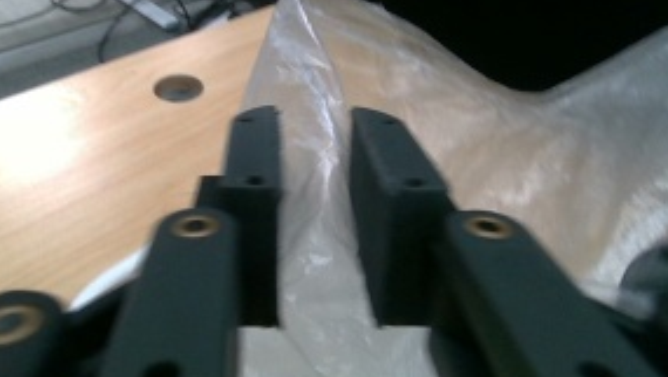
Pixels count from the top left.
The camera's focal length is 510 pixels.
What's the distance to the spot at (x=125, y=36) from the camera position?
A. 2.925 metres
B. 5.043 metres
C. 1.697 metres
C
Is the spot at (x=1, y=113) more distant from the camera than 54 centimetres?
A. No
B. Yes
A
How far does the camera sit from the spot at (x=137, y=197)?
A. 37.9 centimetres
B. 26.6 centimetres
A
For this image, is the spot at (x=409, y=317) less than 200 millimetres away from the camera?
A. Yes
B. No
A
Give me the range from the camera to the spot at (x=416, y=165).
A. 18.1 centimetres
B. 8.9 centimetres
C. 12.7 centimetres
B
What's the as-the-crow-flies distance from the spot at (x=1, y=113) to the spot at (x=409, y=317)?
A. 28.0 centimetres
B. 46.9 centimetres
B
